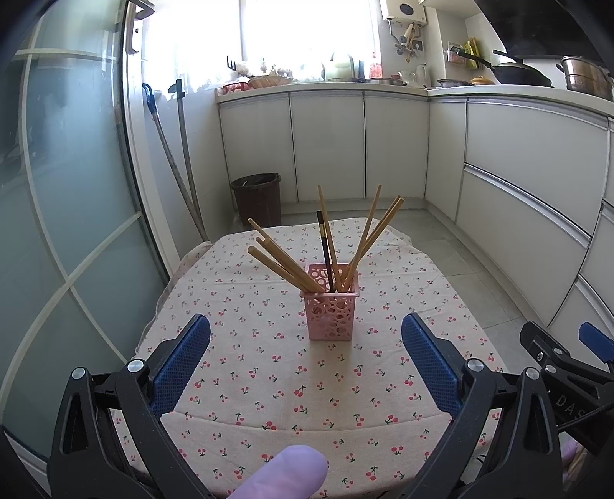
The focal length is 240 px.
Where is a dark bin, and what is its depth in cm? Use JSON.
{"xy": [256, 193], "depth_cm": 108.2}
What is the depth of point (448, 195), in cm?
108.8
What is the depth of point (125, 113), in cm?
32.1
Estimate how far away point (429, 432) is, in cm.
20.2
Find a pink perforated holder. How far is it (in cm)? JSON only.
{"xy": [329, 311], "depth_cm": 32.3}
